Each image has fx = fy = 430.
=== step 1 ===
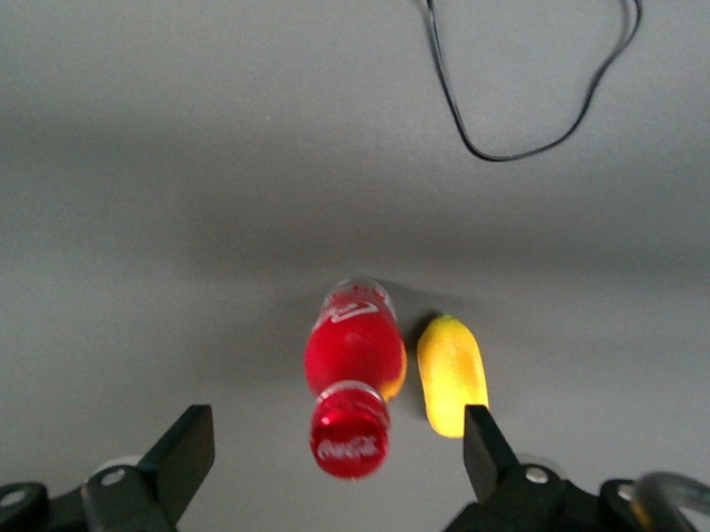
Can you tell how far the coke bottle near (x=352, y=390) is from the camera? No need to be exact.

15cm

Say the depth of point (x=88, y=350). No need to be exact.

32cm

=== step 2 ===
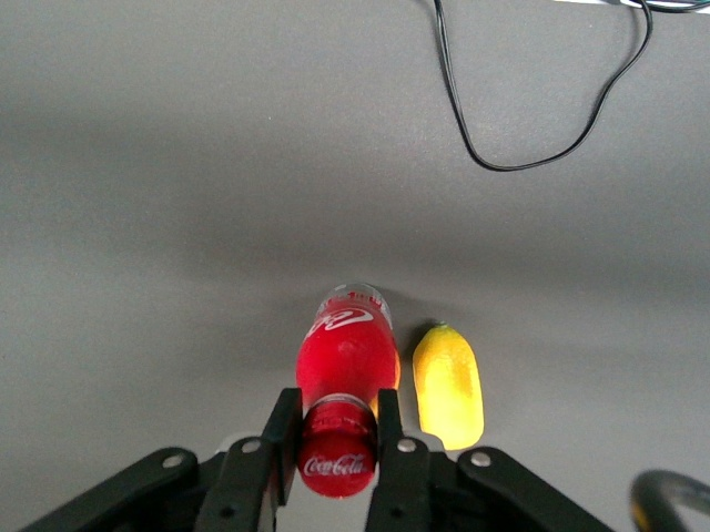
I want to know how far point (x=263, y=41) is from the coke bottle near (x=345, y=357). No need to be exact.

23cm

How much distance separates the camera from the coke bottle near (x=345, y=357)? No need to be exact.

19cm

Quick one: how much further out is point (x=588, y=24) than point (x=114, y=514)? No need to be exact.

21cm

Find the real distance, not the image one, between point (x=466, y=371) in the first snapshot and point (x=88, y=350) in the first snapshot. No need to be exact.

28cm

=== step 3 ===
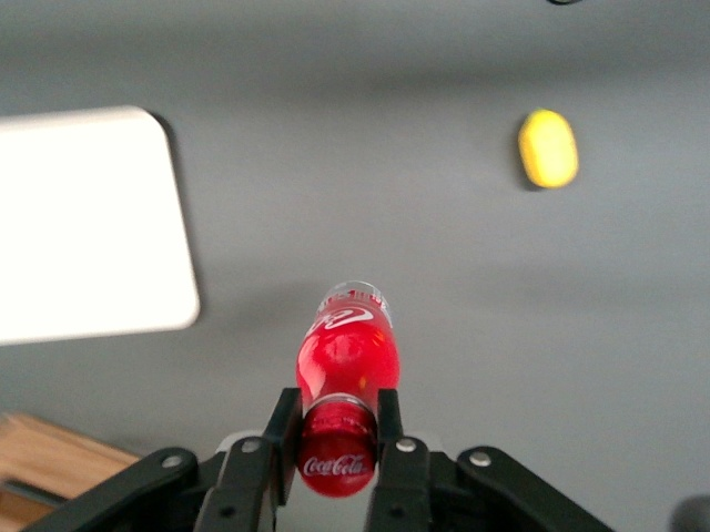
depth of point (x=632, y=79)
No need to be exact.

48cm

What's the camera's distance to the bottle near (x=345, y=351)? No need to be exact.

20cm

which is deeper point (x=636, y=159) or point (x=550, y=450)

Point (x=550, y=450)

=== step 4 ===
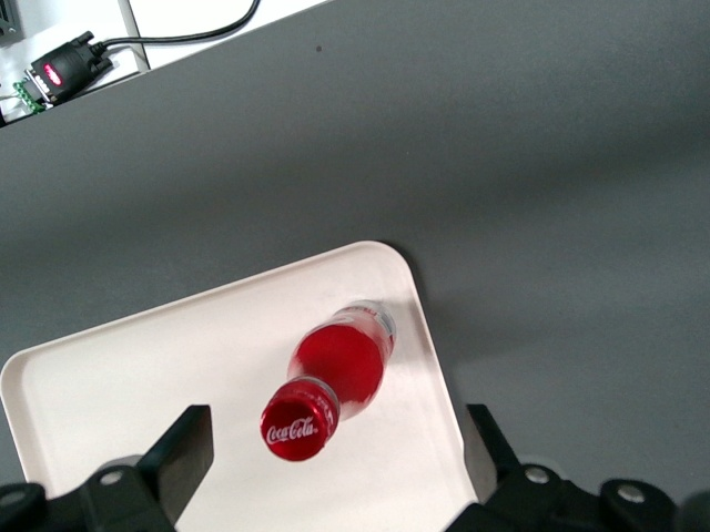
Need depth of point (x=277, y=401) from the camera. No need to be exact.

17cm

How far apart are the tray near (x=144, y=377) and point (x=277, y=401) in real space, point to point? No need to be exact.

25cm

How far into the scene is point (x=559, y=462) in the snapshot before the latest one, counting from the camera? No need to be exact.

60cm

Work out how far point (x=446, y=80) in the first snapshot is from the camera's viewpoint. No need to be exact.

30cm

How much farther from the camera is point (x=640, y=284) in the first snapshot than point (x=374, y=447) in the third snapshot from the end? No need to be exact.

18cm

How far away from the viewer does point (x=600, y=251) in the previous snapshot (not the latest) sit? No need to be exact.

53cm

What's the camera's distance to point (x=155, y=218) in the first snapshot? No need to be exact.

31cm

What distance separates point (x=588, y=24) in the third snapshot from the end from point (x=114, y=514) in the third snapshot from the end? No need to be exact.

36cm

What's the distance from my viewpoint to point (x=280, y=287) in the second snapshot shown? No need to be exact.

31cm

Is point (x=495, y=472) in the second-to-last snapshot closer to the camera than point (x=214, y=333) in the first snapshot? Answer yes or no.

Yes

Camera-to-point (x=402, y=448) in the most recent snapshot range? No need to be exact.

34cm

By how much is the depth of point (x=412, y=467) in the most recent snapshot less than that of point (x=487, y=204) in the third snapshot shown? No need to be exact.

18cm

